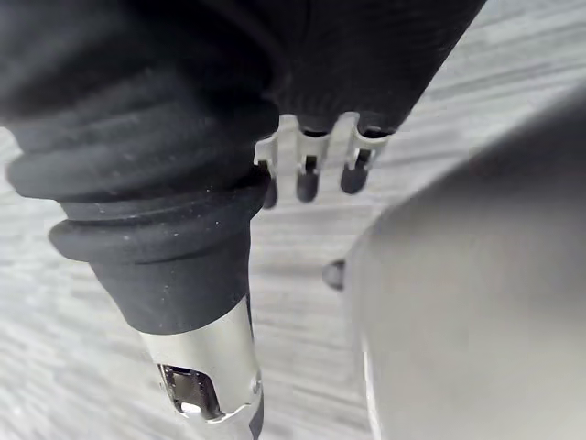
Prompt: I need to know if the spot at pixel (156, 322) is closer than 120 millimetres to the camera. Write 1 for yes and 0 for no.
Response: 1

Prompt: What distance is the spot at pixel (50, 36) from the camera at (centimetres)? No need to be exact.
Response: 4 centimetres, roughly.

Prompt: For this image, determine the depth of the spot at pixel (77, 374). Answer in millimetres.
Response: The spot at pixel (77, 374) sits about 1025 millimetres away.

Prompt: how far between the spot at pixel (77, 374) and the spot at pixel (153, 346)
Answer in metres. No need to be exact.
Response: My estimate is 1.32 metres.

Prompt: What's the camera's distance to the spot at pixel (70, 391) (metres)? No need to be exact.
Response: 1.04 metres from the camera.

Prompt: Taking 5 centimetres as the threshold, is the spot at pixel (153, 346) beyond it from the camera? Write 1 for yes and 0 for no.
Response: 1

